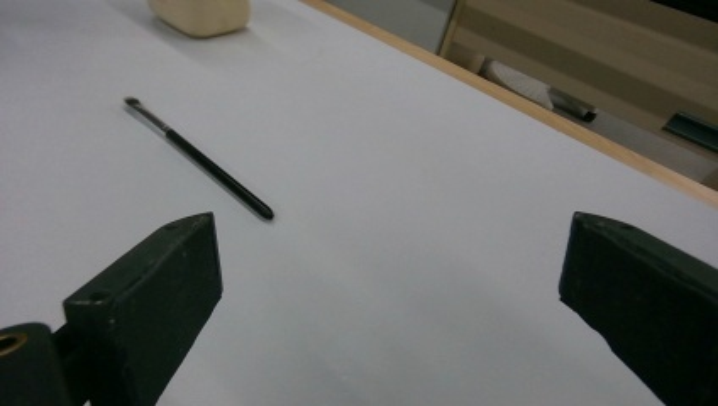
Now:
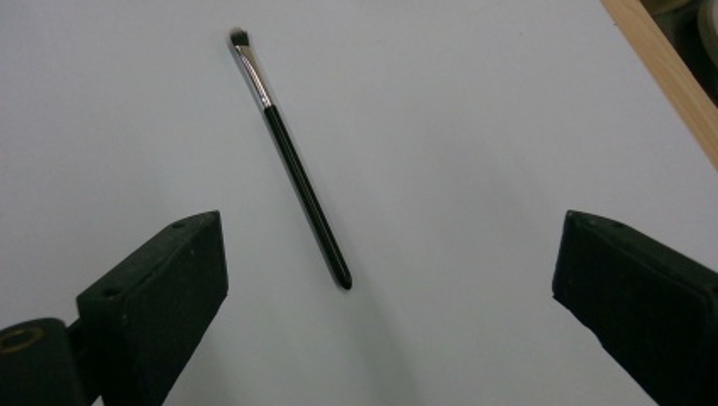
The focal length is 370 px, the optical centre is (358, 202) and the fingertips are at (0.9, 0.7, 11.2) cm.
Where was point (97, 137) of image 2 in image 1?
[23, 176]
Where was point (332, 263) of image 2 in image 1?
[252, 205]
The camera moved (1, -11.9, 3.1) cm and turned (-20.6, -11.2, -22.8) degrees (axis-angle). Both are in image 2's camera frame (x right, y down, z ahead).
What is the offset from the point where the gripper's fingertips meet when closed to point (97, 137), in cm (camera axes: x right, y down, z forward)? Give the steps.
Match in image 1: (23, 176)
Lens distortion: small
Without the rotation = (23, 176) rotated by (20.6, 11.2, 22.8) degrees = (157, -71)
Shift in y = -71 - 137 = -208 px
Pixels from centre = -71 - 202 = -273 px
Depth = (focal length * move down - pixels from centre * move ahead) / shift = (370 * (-11.9) - (-273) * 3.1) / (-208) = (-4403 - (-846.3)) / (-208) = -3556.7 / (-208) = 17.1 cm
Right of the camera = (x - centre x) * depth / focal length = (97 - 358) * 17.1 / 370 = -12.1 cm
Down from the camera = (y - centre y) * depth / focal length = (137 - 202) * 17.1 / 370 = -3.0 cm
From the fingertips = (right, down, depth) - fingertips = (-12.1, -3.0, 17.1) - (0.9, 0.7, 11.2) = (-13.0, -3.7, 5.9) cm
Between the fingers? no
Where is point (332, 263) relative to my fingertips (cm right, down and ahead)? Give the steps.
Match in image 1: (252, 205)
Lens distortion: small
Without the rotation = (252, 205) rotated by (20.6, 11.2, 22.8) degrees = (355, 42)
Shift in y = 42 - 263 = -221 px
Pixels from centre = 42 - 202 = -160 px
Depth = (focal length * move down - pixels from centre * move ahead) / shift = (370 * (-11.9) - (-160) * 3.1) / (-221) = (-4403 - (-496)) / (-221) = -3907 / (-221) = 17.7 cm
Right of the camera = (x - centre x) * depth / focal length = (332 - 358) * 17.7 / 370 = -1.2 cm
Down from the camera = (y - centre y) * depth / focal length = (263 - 202) * 17.7 / 370 = 2.9 cm
From the fingertips = (right, down, depth) - fingertips = (-1.2, 2.9, 17.7) - (0.9, 0.7, 11.2) = (-2.1, 2.2, 6.5) cm
Between the fingers? no
